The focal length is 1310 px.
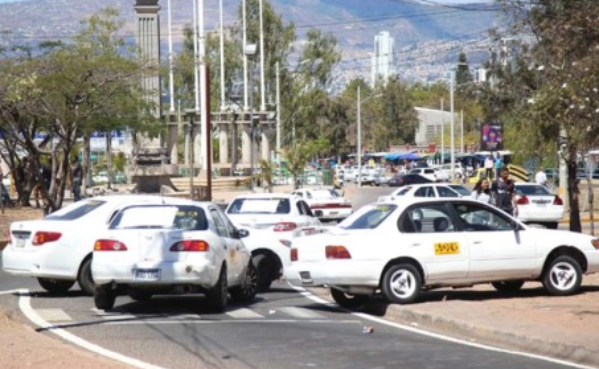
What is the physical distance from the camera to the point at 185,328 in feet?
55.1

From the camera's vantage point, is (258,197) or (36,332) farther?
(258,197)

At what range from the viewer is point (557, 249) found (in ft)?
66.6

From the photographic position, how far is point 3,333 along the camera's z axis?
1475 centimetres

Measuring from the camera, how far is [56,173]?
1669 inches

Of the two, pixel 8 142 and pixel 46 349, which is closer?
pixel 46 349

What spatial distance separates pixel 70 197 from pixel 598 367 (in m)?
52.8

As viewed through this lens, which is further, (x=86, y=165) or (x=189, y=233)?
(x=86, y=165)

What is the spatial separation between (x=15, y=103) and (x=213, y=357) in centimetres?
2943

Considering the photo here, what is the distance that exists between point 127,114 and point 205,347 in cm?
4309

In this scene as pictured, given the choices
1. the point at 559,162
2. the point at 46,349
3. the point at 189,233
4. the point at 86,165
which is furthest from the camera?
the point at 86,165

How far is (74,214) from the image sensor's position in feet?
70.6

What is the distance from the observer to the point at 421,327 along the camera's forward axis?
57.0ft

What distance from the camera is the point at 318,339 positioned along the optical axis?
15.7 meters

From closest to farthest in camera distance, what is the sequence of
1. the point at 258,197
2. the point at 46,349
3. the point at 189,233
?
the point at 46,349, the point at 189,233, the point at 258,197

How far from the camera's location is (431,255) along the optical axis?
19.3 m

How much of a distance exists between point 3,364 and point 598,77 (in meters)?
10.2

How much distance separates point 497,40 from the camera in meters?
32.8

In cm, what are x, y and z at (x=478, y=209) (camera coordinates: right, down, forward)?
(272, 38, 1998)

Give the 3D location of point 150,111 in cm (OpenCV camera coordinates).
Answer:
(-790, -384, 6955)

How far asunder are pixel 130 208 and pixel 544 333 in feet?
23.0

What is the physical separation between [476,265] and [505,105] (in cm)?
1449

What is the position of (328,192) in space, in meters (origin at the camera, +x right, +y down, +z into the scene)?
(1.16, 0.32, 52.21)
